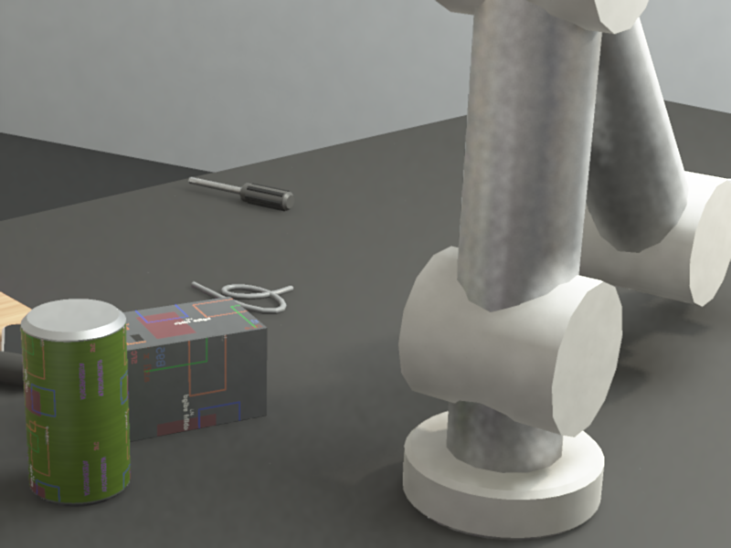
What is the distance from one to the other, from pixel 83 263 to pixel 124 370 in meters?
0.472

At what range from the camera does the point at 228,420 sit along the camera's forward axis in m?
1.031

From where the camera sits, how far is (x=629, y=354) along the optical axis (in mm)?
1180

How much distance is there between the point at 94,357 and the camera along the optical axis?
875mm

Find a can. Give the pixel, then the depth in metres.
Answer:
(76, 401), 0.880 metres

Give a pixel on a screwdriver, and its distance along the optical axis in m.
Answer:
(253,194), 1.542 m

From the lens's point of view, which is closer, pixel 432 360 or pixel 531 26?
pixel 531 26

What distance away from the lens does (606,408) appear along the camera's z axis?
42.40 inches

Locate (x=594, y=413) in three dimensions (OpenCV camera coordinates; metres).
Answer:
(0.148, 0.090, 0.907)

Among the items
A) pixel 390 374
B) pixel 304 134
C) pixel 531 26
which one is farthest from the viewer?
pixel 304 134

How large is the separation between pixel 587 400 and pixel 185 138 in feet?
10.433

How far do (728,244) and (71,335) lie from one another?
1.779ft

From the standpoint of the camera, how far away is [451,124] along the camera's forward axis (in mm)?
1943

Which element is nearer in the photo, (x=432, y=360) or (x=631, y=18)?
(x=631, y=18)

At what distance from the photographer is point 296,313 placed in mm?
1246

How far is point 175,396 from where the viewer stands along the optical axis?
1.004 meters

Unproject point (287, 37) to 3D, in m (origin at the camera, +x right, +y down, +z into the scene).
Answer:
(-0.207, -0.624, 3.714)

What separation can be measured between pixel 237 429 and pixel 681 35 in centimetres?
241.7

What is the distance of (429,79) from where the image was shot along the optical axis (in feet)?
11.631
